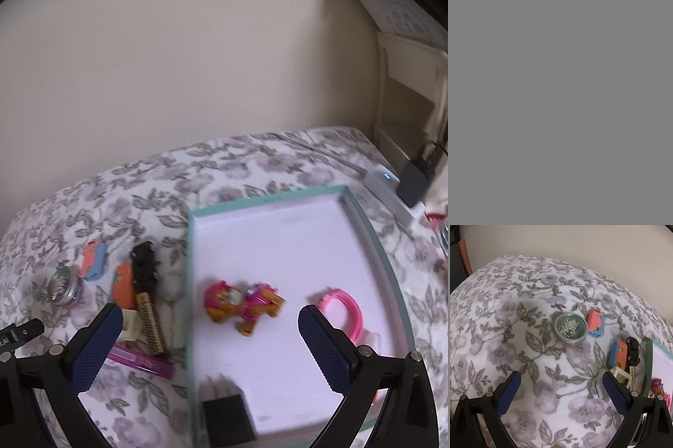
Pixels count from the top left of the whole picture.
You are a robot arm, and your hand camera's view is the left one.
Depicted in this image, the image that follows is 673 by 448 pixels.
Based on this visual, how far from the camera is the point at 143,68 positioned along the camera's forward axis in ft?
1.156

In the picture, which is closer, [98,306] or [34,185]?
[98,306]

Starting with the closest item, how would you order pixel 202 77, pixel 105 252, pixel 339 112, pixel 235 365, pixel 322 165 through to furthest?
1. pixel 235 365
2. pixel 105 252
3. pixel 322 165
4. pixel 202 77
5. pixel 339 112

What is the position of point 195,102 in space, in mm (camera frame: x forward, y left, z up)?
(422, 58, 277)

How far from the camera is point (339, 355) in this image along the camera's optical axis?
61 mm

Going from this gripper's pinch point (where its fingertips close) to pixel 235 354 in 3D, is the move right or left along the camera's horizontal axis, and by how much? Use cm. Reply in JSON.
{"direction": "right", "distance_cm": 2.2}

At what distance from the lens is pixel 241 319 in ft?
0.693

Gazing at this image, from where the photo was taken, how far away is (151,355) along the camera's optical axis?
199mm

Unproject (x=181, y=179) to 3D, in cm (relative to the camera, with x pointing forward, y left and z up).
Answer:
(39.4, 7.9, 8.7)

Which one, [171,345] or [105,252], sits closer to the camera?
[171,345]

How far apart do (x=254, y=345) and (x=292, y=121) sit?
0.474 meters

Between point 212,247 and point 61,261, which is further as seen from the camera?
point 61,261

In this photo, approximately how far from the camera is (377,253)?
0.680 ft

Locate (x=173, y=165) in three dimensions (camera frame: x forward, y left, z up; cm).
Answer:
(43.6, 10.8, 12.6)

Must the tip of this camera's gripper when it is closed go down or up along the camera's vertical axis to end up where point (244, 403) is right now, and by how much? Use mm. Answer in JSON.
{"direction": "down", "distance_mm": 106}

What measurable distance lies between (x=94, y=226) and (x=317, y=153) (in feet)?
1.519

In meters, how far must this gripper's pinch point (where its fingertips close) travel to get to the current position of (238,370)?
0.112

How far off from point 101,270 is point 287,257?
0.898 feet

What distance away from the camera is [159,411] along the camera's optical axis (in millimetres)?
153

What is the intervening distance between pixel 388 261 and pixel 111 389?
0.361m

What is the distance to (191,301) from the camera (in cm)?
21.4

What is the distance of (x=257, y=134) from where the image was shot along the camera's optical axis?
45.5 centimetres

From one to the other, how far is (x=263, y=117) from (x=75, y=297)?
524 millimetres

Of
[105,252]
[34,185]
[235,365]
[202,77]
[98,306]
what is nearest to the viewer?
[235,365]

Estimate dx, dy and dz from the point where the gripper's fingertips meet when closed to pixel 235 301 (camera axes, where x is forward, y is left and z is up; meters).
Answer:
(0.069, -0.020, -0.026)

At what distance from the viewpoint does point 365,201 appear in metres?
0.281

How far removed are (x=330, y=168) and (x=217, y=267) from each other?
26.8cm
